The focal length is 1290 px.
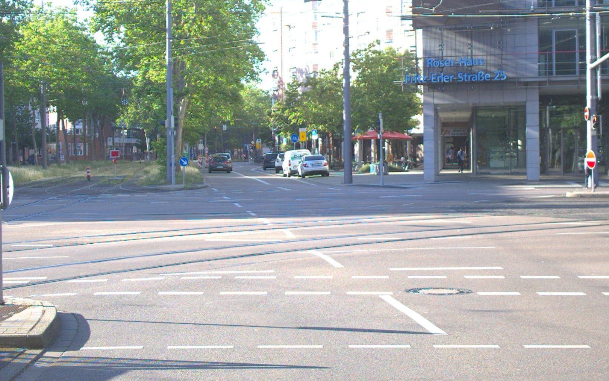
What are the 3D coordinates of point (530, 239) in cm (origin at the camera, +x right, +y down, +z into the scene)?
(389, 84, 2223)

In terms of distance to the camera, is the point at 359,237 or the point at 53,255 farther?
the point at 359,237

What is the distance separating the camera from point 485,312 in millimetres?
12645

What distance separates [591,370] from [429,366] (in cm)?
115

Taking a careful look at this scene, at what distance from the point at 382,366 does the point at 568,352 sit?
1.73m

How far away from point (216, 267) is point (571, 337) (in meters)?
7.57

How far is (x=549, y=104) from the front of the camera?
6263cm

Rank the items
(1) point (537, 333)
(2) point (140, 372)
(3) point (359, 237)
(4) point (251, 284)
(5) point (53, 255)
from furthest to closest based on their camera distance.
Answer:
(3) point (359, 237)
(5) point (53, 255)
(4) point (251, 284)
(1) point (537, 333)
(2) point (140, 372)

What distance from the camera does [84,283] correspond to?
16.0 metres

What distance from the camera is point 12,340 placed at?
10.1 meters

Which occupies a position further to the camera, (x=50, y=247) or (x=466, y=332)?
(x=50, y=247)

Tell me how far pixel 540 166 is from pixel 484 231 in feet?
127

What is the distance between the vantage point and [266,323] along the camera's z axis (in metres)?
11.8

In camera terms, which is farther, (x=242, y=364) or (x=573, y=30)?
(x=573, y=30)

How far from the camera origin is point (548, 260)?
18.4 meters

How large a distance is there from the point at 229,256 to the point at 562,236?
6567 millimetres

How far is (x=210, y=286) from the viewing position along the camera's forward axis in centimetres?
1507

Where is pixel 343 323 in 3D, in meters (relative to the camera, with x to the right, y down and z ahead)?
(0.36, 1.21, 11.84)

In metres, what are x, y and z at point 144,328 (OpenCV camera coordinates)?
(-1.43, 1.23, 11.54)

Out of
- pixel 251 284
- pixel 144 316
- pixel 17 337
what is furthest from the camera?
pixel 251 284

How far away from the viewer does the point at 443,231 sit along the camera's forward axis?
2531 centimetres

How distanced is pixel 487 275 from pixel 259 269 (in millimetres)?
3045

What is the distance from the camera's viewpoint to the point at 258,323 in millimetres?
11736
